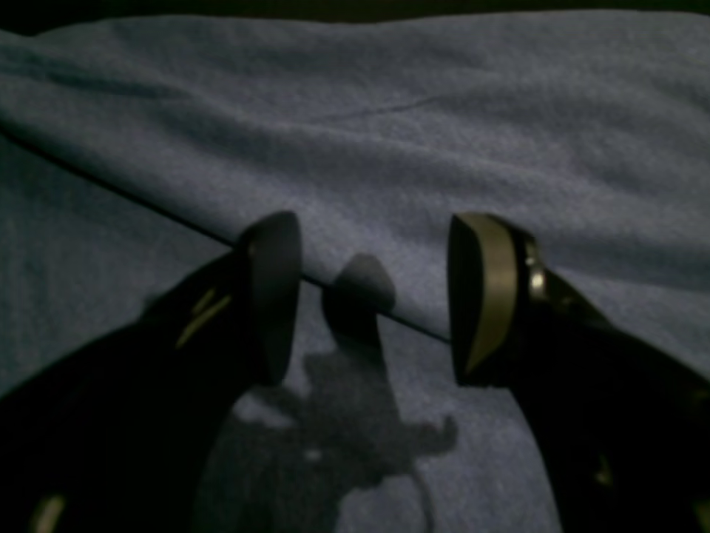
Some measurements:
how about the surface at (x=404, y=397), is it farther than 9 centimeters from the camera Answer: yes
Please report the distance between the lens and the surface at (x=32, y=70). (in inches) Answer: 7.7
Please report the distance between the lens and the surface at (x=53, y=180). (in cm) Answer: 19.1
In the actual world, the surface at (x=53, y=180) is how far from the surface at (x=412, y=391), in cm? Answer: 18.5
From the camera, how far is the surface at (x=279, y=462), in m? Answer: 0.153
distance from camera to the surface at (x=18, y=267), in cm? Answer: 17.2
